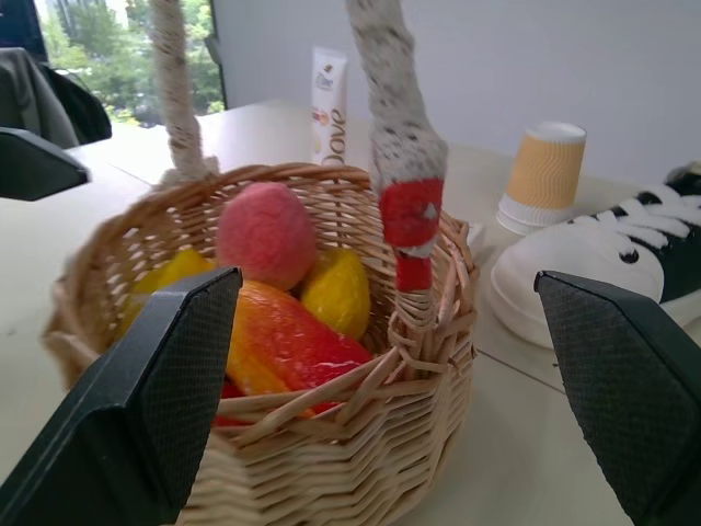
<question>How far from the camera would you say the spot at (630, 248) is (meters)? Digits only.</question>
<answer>0.271</answer>
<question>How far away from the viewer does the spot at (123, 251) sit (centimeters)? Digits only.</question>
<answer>23.0</answer>
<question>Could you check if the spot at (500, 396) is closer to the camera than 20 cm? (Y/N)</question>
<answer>N</answer>
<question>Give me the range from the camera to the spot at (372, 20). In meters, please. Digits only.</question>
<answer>0.106</answer>
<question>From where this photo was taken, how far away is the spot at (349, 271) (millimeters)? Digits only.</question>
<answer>259</answer>
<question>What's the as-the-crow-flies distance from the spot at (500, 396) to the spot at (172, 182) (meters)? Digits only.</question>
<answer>0.229</answer>
